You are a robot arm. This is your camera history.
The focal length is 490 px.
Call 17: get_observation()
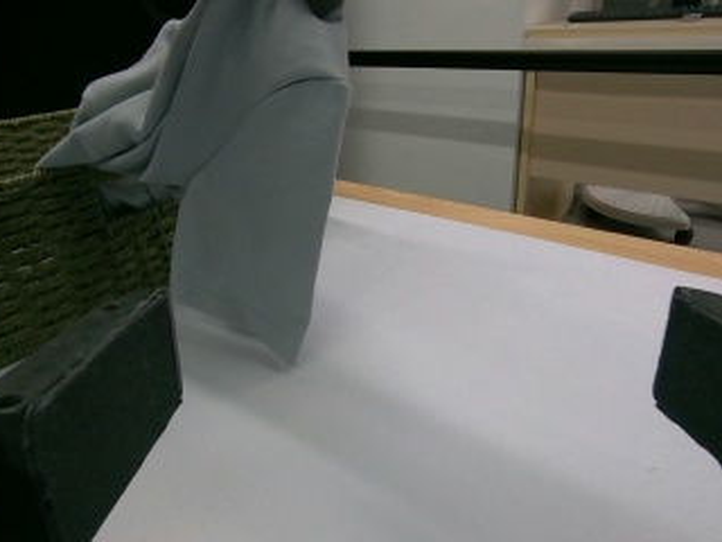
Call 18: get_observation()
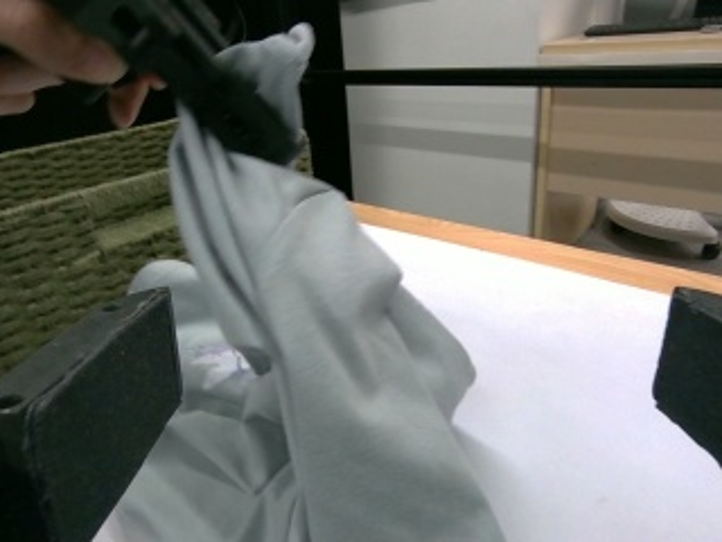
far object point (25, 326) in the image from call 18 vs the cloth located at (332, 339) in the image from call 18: point (25, 326) in the image from call 18
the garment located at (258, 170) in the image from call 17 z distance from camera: 278 millimetres
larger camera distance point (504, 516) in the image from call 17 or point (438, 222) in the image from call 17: point (438, 222) in the image from call 17
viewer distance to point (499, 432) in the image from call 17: 255 millimetres
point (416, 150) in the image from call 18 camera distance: 1638 millimetres
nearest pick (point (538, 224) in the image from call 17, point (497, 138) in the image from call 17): point (538, 224) in the image from call 17
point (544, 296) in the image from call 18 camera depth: 399 millimetres
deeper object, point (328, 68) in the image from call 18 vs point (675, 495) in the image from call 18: point (328, 68) in the image from call 18
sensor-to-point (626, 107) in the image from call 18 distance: 1232 millimetres
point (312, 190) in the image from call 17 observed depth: 262 millimetres
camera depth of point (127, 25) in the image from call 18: 178 millimetres
